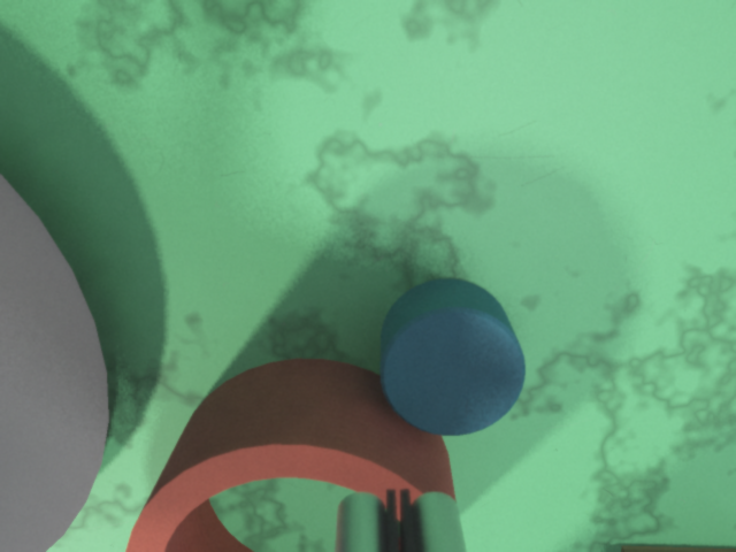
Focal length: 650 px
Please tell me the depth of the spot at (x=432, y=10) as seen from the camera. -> Its depth is about 17.5 centimeters.
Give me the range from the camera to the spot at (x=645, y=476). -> 22.4 centimeters.
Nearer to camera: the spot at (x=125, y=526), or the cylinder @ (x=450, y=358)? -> The cylinder @ (x=450, y=358), it seems.
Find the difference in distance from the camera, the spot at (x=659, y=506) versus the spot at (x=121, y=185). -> The spot at (x=659, y=506) sits 3.4 centimeters further back.
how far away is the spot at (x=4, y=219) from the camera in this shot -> Depth: 18.3 centimeters.
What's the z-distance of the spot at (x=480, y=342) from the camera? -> I'd say 18.1 centimeters.
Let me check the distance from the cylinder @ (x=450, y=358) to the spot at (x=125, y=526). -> Estimated: 14.0 centimeters.
